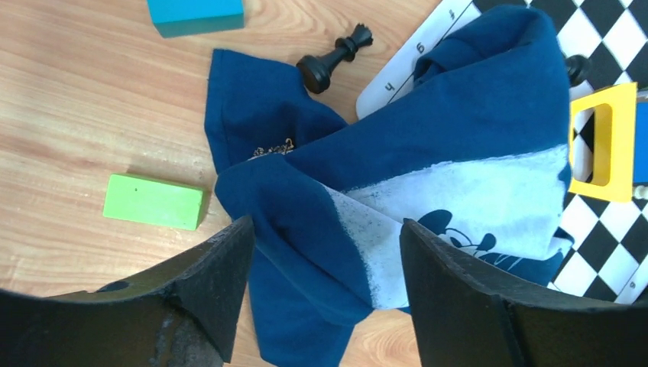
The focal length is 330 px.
Trading the positions of the green-teal block at x=144, y=200 and the yellow block at x=613, y=101, which of them, the yellow block at x=613, y=101 or the green-teal block at x=144, y=200, moves to the right? the green-teal block
When laying out callouts, which side of the green-teal block at x=144, y=200, right or left, is farther from the gripper? left
After rotating the image 180 degrees, would the yellow block at x=613, y=101 be shown lower than the green-teal block at x=144, y=200? yes
Which way should the garment at x=451, y=160 slide to reach the farther side edge of the photo, right or left? left
